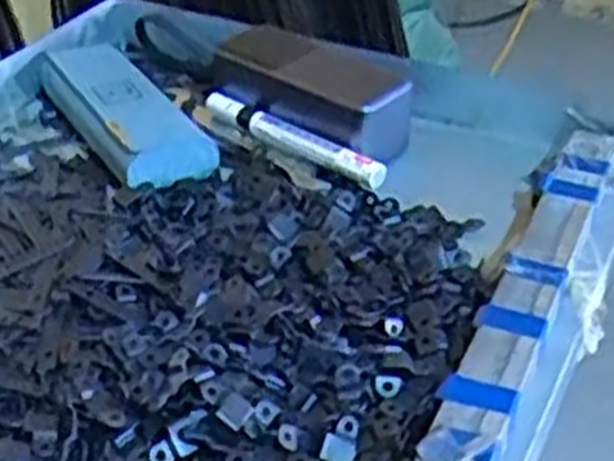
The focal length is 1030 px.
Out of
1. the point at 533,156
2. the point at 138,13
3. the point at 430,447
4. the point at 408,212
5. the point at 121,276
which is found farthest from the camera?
the point at 138,13

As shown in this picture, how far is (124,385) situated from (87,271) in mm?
88

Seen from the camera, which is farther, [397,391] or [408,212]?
[408,212]

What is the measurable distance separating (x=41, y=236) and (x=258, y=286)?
0.122 meters

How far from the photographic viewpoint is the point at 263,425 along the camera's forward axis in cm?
44.1

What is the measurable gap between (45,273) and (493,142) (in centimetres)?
30.9

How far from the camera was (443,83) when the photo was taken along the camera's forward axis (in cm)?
67.9

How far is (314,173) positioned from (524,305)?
0.178 m

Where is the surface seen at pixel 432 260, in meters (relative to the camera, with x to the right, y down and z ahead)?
(0.066, 0.016, 0.546)

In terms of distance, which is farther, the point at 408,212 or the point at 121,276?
the point at 408,212

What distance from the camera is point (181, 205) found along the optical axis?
0.589m

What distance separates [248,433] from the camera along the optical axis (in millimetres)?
439

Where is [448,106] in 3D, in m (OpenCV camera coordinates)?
(0.092, -0.081, 0.682)

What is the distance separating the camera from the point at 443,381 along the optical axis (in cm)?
46.5

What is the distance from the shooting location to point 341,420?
0.442 m

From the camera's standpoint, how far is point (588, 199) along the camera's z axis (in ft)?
1.941

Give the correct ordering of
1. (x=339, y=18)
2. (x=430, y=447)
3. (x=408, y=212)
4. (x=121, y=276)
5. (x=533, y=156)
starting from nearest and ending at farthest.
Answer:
(x=430, y=447) < (x=121, y=276) < (x=408, y=212) < (x=533, y=156) < (x=339, y=18)

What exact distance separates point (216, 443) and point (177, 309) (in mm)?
87

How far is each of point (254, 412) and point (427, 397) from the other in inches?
3.05

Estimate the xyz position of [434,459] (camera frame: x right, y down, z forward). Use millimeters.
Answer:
(51, 93, 417)

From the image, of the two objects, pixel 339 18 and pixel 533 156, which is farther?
pixel 339 18

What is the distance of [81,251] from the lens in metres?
0.533

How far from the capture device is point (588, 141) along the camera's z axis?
2.094 ft
